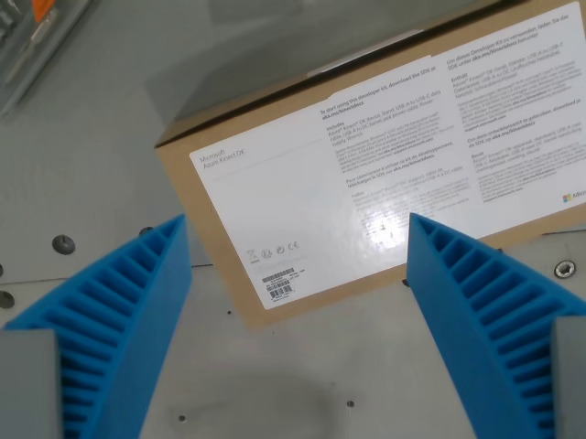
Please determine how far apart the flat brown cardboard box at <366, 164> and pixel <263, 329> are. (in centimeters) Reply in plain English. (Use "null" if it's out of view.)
Straight line: 20.2 cm.
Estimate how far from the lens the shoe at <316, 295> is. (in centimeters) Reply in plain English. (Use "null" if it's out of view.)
null
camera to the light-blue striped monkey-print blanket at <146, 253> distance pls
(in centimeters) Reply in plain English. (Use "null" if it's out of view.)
null
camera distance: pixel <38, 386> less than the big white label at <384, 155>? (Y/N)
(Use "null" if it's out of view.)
Y.
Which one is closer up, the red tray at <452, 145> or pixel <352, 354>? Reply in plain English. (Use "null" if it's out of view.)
null
